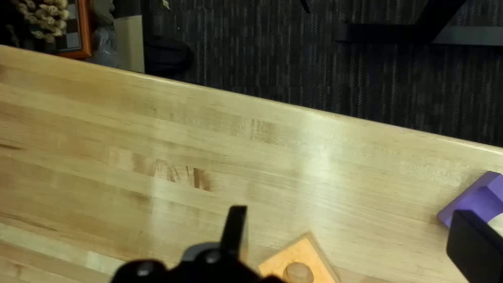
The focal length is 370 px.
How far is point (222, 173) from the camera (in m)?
0.489
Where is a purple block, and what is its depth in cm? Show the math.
Pixel: (486, 198)
Opposite edges: (466, 189), (491, 219)
Size in pixels = √((491 − 466)² + (219 − 189)²) = 39 px
Real size ≈ 4.1 cm
Distance from the camera = focal length × real size ÷ size in pixels = 370 × 4.1 ÷ 39 = 38.9 cm
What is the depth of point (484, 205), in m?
0.398
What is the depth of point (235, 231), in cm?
13.1
